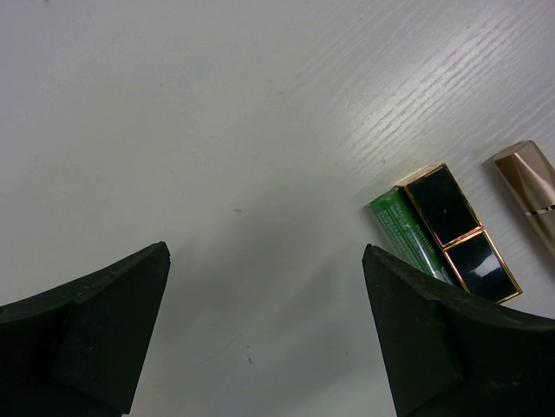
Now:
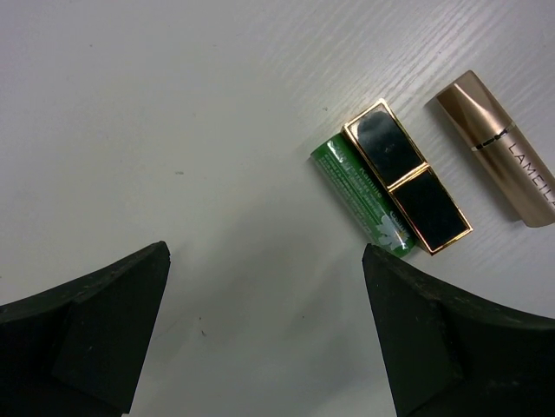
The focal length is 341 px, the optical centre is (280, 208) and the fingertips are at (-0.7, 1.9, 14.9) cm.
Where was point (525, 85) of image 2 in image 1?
out of view
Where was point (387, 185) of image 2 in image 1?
[441, 243]
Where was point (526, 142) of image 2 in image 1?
out of view
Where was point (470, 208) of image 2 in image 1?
[521, 274]
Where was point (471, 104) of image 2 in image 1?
[530, 173]
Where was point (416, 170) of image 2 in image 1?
[471, 233]
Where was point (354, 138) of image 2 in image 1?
[413, 197]
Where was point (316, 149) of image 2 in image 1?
[374, 202]
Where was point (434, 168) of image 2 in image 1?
[489, 232]
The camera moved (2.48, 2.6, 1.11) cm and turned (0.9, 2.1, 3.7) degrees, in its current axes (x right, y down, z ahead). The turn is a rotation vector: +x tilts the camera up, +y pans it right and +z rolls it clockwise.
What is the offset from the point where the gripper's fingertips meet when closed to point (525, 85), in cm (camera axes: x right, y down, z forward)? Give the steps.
Same point in image 1: out of view, so can't triangulate
Depth by eye ≈ 16.7 cm
Right of the camera ≈ 12.2 cm
Down from the camera ≈ -6.1 cm
Offset = (right, down, depth) − fingertips = (12.2, -6.1, 16.7) − (-0.7, 1.9, 14.9) = (12.9, -8.0, 1.8) cm
Between the fingers? no
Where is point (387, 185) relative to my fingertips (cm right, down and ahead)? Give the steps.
Same point in image 1: (441, 243)
Lens distortion: small
Corrected for the turn = (441, 243) rotated by (-0.9, -2.1, -3.7) degrees = (428, 238)
Disparity in y = 238 − 185 = 53 px
Pixels from centre = 238 − 208 = 30 px
Depth = (focal length × move down − pixels from centre × move ahead) / disparity = (341 × 2.6 − 30 × 1.11) / 53 = (886.6 − 33.3) / 53 = 853.3 / 53 = 16.1 cm
Right of the camera = (x − centre x) × depth / focal length = (387 − 280) × 16.1 / 341 = 5.1 cm
Down from the camera = (y − centre y) × depth / focal length = (185 − 208) × 16.1 / 341 = -1.1 cm
Offset = (right, down, depth) − fingertips = (5.1, -1.1, 16.1) − (-0.7, 1.9, 14.9) = (5.8, -3.0, 1.2) cm
Between the fingers? no
